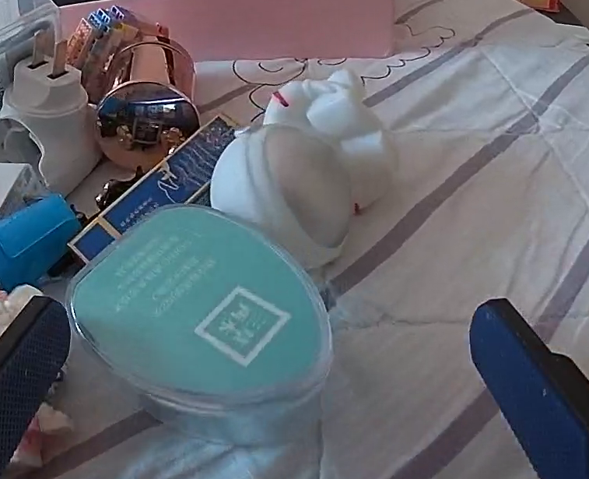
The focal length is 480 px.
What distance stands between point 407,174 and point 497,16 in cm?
19.9

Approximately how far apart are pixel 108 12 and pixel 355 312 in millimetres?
182

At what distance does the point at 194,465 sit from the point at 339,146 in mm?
104

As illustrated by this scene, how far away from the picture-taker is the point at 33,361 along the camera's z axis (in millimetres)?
90

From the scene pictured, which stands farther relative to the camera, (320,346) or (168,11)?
(168,11)

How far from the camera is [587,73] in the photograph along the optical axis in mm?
238

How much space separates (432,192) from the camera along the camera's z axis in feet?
0.583

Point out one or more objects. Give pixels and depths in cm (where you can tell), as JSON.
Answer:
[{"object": "white plug adapter", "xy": [41, 117], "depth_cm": 17.5}, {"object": "shiny rose-gold cylinder", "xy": [146, 94], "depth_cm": 18.4}, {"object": "white plush toy", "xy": [315, 170], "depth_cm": 14.2}, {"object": "round teal-lidded clear container", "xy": [197, 320]}]

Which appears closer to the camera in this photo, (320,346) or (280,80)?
(320,346)

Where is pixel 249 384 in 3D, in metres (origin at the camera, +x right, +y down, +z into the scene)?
(-0.009, 0.031, 0.098)

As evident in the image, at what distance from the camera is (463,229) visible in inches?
6.47

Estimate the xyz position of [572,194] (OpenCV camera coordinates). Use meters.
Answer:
(0.113, -0.014, 0.171)

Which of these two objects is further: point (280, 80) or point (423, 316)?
point (280, 80)

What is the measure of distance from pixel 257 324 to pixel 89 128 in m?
0.135

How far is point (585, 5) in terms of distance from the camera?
1.253 meters

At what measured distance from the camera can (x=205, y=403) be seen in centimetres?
9.7

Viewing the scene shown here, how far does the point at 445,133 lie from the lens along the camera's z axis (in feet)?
0.667

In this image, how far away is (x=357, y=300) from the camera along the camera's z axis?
0.482ft
